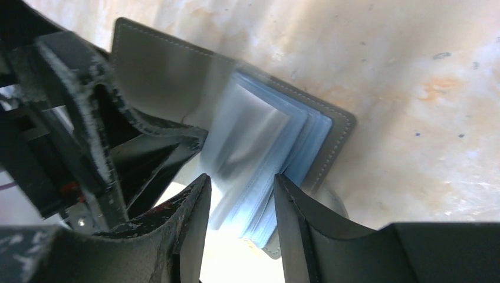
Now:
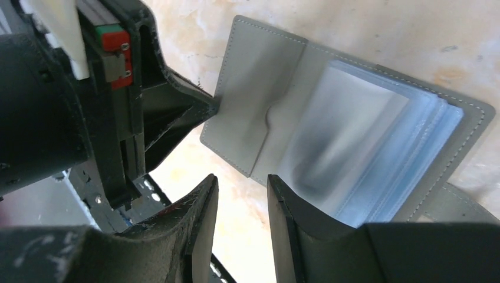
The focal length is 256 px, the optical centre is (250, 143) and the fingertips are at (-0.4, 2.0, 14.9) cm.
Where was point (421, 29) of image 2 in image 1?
[410, 36]
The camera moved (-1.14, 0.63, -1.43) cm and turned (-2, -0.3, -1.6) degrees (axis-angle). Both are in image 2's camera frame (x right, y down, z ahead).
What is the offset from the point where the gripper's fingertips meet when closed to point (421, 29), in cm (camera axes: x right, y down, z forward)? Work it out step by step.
Match in image 1: (410, 36)
Lens distortion: small
With the camera's turn undone = (410, 36) rotated by (2, 0.3, 1.6) degrees = (417, 30)
Parallax in x = 417 - 421 = -4 px, too small to triangulate
Depth by eye ≈ 13.1 cm
Right of the camera ≈ 8.9 cm
Down from the camera ≈ -5.9 cm
Offset = (right, down, depth) - fingertips = (8.9, -5.9, 13.1) - (-0.4, 2.0, 14.9) = (9.3, -7.9, -1.8) cm
Would the fingertips close on that exact spot? no
